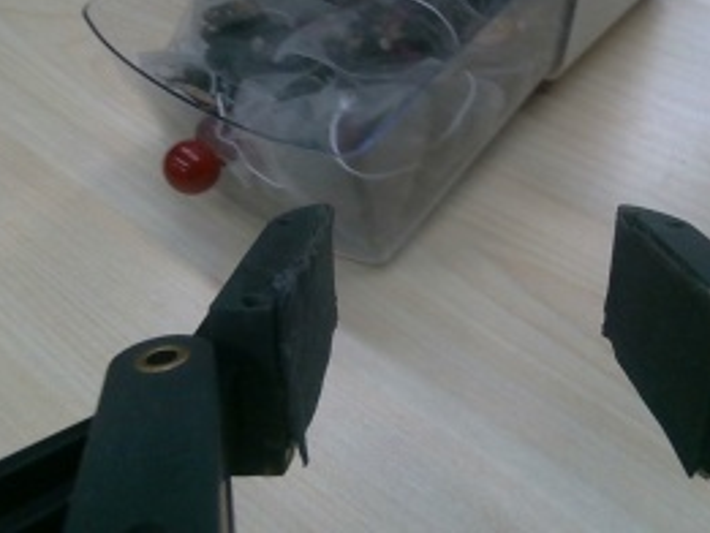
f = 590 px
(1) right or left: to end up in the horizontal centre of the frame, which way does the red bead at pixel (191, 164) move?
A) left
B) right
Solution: B
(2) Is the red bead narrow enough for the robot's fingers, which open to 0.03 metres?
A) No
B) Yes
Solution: B
